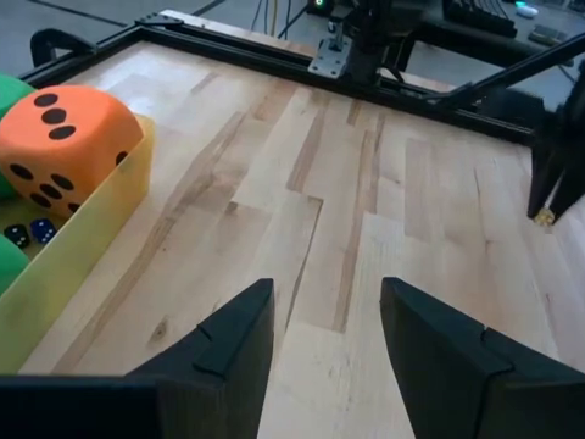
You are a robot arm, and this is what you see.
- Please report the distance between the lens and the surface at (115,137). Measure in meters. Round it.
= 0.30
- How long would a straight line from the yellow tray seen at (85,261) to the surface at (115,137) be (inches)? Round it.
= 4
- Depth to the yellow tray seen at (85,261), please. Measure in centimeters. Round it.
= 29
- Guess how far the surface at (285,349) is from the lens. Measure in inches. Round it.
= 11
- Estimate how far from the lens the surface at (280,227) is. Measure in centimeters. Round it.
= 38
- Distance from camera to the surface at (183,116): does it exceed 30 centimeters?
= Yes
